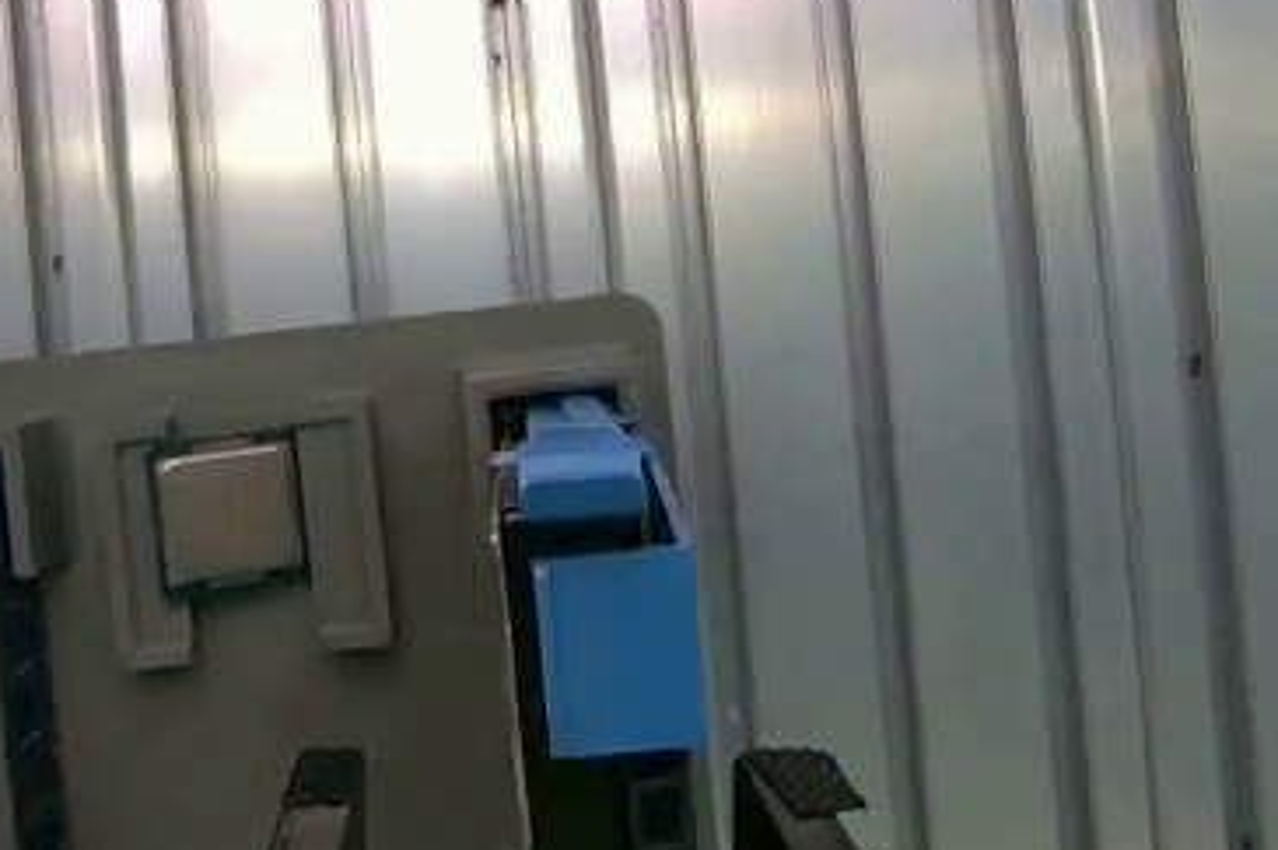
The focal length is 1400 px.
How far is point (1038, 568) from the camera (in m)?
0.337
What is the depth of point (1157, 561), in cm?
33.6
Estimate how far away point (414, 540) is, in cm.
33.1
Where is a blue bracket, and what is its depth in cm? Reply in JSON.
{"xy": [617, 613], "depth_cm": 18.1}
